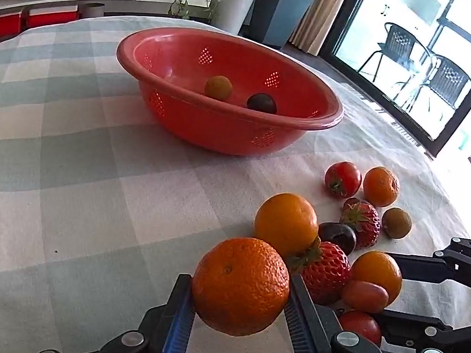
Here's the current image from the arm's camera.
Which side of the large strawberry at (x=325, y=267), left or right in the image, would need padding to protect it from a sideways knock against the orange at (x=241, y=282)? Left.
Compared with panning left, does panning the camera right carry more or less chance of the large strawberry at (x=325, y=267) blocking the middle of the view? More.
